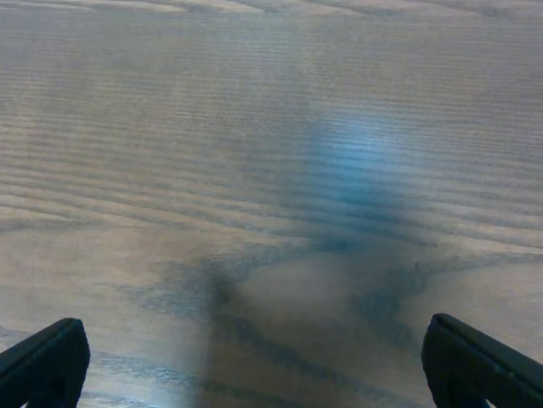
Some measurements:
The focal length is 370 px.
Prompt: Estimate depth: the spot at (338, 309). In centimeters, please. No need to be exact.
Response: 18 centimeters

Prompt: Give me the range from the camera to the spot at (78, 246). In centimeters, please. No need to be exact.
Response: 20 centimeters

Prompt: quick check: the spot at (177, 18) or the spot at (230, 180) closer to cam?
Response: The spot at (230, 180)

